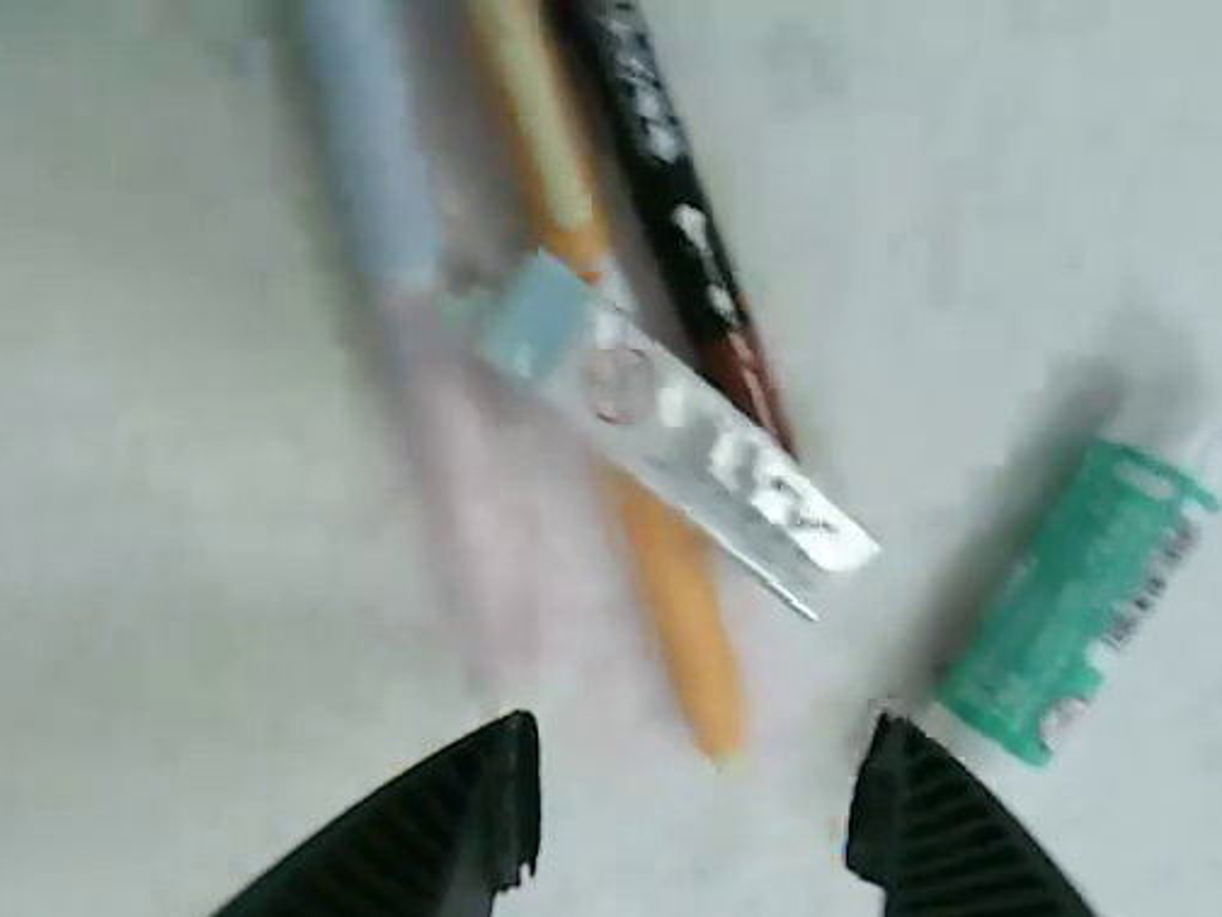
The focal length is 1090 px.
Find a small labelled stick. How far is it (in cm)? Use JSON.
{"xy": [677, 447], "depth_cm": 14.8}
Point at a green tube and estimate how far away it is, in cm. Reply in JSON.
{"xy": [1077, 595], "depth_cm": 16.5}
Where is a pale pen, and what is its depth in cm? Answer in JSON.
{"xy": [379, 204], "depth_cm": 15.2}
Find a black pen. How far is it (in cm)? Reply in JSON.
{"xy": [672, 246], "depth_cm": 15.5}
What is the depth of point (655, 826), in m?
0.187
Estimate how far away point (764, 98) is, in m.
0.156
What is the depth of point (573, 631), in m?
0.175
